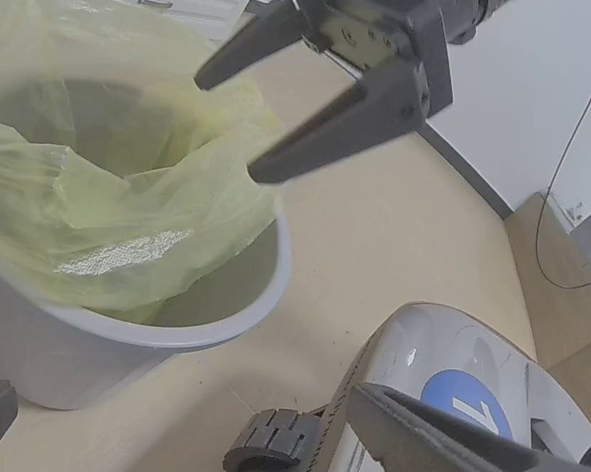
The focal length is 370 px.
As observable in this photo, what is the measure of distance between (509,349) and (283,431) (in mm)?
239

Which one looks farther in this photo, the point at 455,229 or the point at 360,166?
the point at 455,229

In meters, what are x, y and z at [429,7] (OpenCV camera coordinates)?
(0.056, -0.085, 0.128)

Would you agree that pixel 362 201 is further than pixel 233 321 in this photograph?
Yes

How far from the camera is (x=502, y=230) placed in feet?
7.112

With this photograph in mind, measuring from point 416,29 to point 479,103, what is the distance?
2.484m

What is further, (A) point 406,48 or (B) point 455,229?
(B) point 455,229

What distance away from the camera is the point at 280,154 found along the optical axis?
0.466 ft

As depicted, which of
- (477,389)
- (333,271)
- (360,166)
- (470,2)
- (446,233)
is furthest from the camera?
(446,233)

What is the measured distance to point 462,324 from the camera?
35.4cm

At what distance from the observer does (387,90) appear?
134 mm

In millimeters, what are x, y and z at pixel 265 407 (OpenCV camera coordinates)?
(-29, 217, 450)

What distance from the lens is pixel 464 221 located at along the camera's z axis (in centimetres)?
167.5

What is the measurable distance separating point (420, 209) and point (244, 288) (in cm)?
123.4

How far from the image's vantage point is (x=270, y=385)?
18.76 inches

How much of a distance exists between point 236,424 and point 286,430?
121mm

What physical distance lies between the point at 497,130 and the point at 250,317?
2.513 meters

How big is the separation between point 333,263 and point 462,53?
2.048 metres

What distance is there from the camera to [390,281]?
877 mm

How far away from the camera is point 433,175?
1846mm

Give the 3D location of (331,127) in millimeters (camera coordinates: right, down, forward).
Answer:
(15, -40, 137)

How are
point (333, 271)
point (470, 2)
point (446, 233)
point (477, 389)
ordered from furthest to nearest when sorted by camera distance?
point (446, 233) > point (333, 271) > point (477, 389) > point (470, 2)

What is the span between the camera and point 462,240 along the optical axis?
1.478 meters
